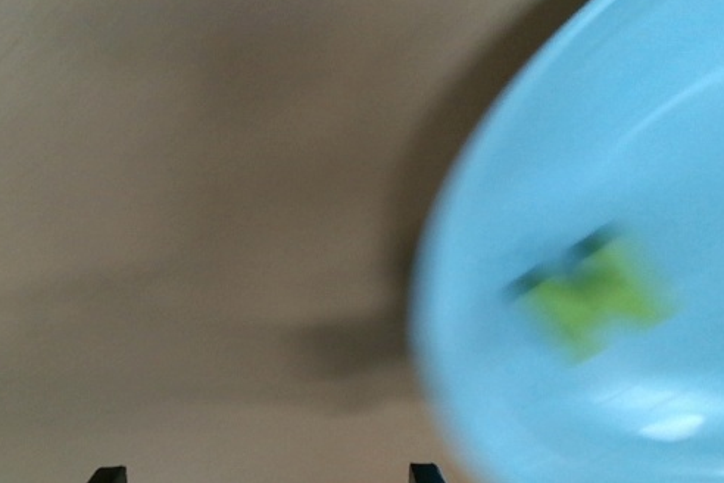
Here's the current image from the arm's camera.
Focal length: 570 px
### A vertical line starts at the photo's centre and slides sideways. To cross the green letter before reaching a side edge, which way should it slide, right or left?
right

### Drag the green letter horizontally toward the nearest side edge of the frame. Which of its sides is at the front, left or right?
right

### A card covers exactly one half of the image, left or right. Which half must it be if the blue plate seen at 655,360 is hidden?
right

